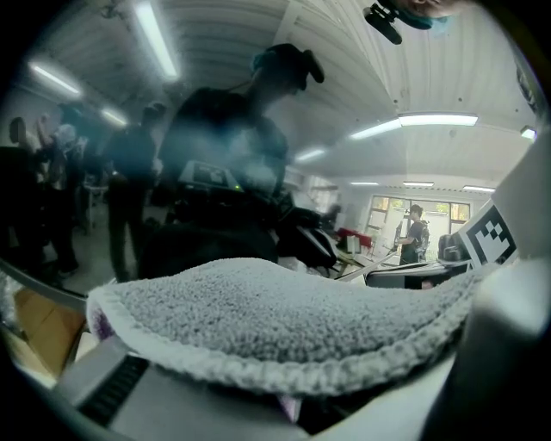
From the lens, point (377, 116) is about 1.51 m away.
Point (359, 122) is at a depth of 1.79 m.
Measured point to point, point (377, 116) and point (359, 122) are 0.34 m apart.
